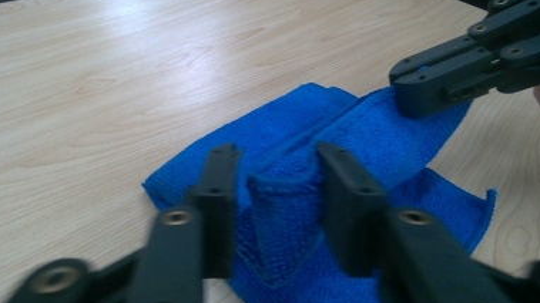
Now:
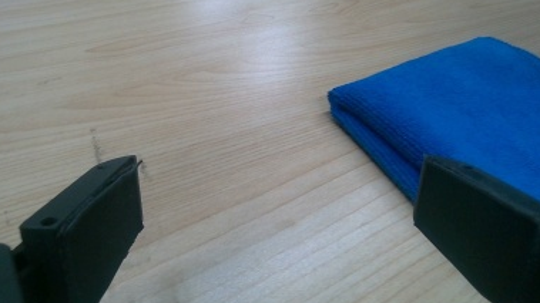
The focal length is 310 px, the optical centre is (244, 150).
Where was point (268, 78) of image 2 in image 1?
[95, 163]
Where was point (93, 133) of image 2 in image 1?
out of view
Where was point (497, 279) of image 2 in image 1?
on the gripper
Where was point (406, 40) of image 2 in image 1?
[254, 88]
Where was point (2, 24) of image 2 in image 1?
out of view
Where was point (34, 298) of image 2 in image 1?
on the gripper
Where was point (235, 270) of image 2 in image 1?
out of view
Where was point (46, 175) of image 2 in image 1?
out of view
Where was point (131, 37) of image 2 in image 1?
out of view
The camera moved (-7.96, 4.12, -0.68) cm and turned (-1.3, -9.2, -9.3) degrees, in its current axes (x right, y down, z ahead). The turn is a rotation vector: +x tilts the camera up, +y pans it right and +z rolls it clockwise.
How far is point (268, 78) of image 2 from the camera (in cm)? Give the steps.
Match in image 1: (95, 163)
Lens distortion: small
With the camera's turn undone = (95, 163) rotated by (1.3, 9.2, 9.3) degrees = (153, 136)
Shift in x = 153 - 268 = -115 px
Pixels from centre = 153 - 244 = -91 px
Depth = (focal length * move right - pixels from centre * move ahead) / shift = (310 * (-7.96) - (-91) * (-0.68)) / (-115) = (-2467.6 - 61.88) / (-115) = -2529.48 / (-115) = 22.0 cm
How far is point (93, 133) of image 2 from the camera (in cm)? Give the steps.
Match in image 1: out of view, so can't triangulate
Depth by eye: about 17.5 cm
